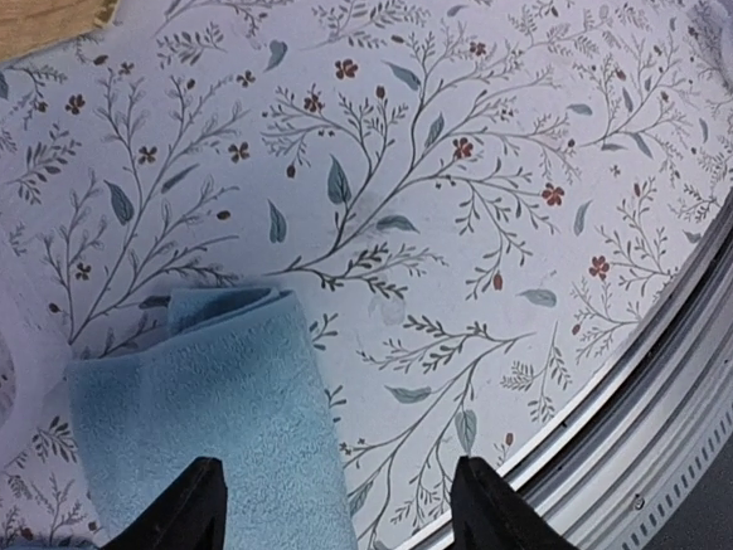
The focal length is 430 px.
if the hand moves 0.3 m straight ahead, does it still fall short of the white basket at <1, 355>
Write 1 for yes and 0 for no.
0
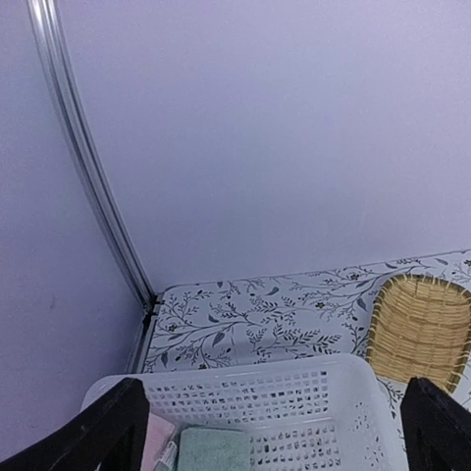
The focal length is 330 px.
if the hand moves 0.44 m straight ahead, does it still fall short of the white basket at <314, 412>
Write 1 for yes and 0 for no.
0
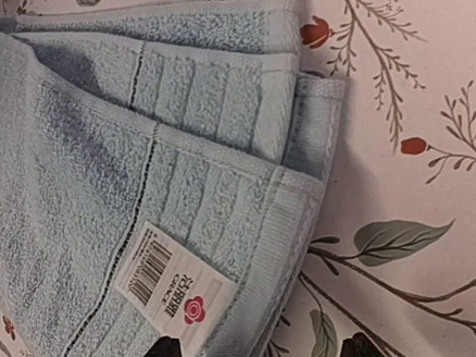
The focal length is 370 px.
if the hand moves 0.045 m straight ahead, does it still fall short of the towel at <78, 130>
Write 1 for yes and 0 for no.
1
